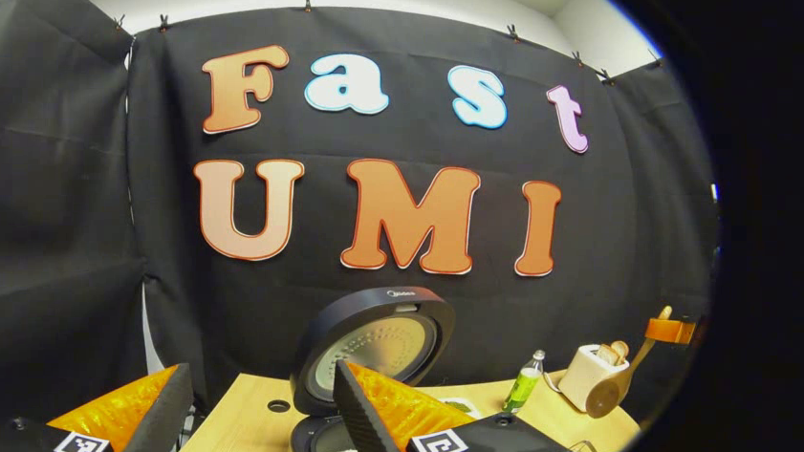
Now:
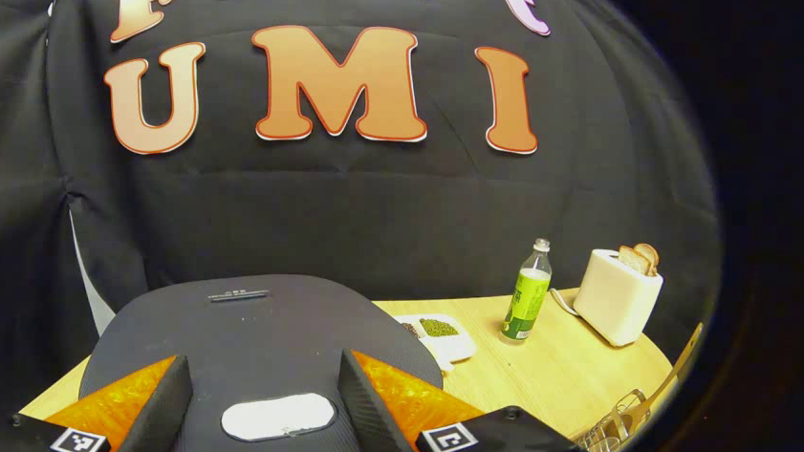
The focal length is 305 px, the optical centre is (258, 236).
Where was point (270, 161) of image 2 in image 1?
[345, 282]
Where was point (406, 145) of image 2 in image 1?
[454, 277]
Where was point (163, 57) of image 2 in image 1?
[261, 168]
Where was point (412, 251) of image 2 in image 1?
[443, 353]
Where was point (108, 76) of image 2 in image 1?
[198, 170]
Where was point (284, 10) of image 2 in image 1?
[376, 138]
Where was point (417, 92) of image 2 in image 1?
[471, 231]
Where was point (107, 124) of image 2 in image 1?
[188, 215]
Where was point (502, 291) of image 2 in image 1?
[506, 377]
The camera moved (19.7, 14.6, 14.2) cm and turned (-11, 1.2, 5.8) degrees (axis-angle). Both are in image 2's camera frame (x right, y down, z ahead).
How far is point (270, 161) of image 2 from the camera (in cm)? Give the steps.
Match in image 1: (345, 282)
Lens distortion: too large to triangulate
Depth ≈ 64.5 cm
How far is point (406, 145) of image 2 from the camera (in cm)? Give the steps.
Match in image 1: (454, 277)
Lens distortion: too large to triangulate
Depth ≈ 56.0 cm
